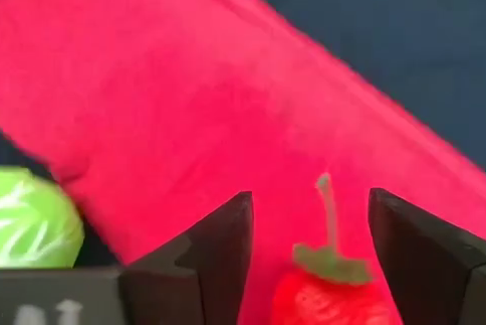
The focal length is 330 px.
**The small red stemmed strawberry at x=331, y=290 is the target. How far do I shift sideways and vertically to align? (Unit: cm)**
1 cm right and 4 cm down, roughly.

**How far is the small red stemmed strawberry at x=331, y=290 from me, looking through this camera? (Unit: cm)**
It's about 12 cm away.

